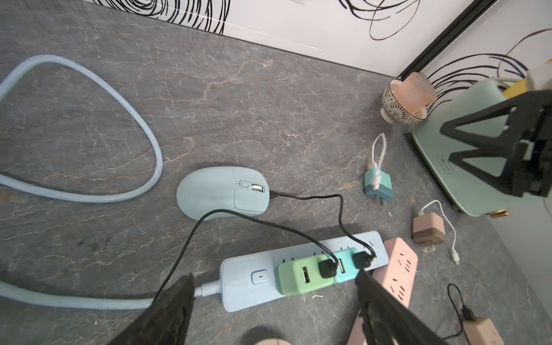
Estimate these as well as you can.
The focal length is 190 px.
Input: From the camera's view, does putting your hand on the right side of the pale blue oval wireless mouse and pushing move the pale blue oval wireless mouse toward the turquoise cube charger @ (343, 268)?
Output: no
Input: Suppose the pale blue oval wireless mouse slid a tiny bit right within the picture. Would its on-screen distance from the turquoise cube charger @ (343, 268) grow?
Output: no
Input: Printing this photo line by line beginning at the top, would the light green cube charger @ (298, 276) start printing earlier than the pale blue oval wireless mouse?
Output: no
